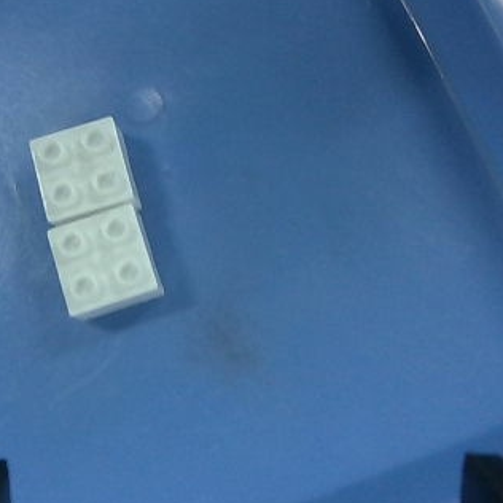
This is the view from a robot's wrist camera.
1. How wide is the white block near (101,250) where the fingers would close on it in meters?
0.033 m
